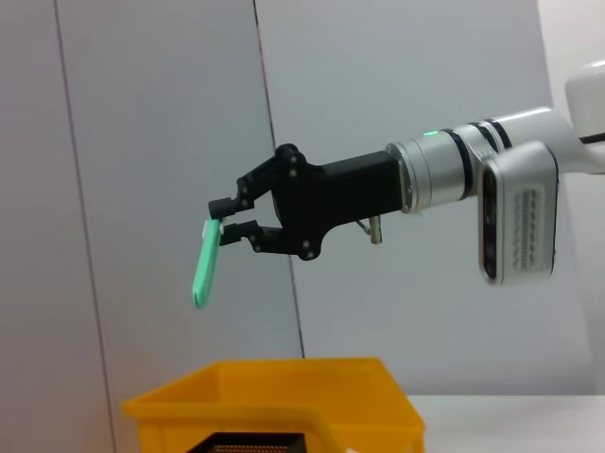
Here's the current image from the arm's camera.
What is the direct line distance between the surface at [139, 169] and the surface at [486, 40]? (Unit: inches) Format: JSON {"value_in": 20.0}
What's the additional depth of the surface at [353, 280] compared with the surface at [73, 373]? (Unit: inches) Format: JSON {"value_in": 14.3}
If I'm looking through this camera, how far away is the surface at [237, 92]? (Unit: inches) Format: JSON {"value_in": 32.9}
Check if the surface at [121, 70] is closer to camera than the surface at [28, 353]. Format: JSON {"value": false}
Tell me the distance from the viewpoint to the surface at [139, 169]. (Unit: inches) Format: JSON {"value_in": 24.4}
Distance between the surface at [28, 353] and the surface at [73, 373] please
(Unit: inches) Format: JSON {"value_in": 1.9}
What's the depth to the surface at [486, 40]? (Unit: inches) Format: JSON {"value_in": 31.6}
